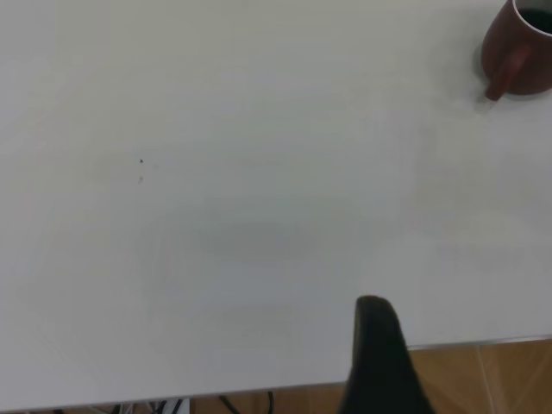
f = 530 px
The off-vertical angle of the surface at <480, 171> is 90°.
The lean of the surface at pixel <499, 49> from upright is 6°.
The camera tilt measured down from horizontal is 65°.
